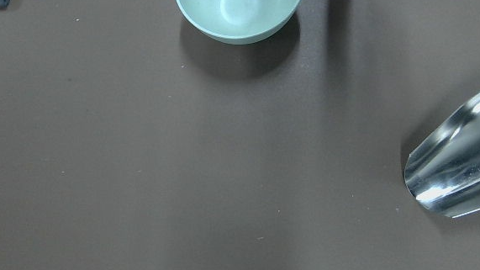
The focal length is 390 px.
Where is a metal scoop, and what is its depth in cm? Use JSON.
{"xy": [461, 171], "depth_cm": 36.0}
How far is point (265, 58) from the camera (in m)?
0.43
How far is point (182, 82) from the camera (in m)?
0.43
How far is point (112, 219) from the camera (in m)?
0.40
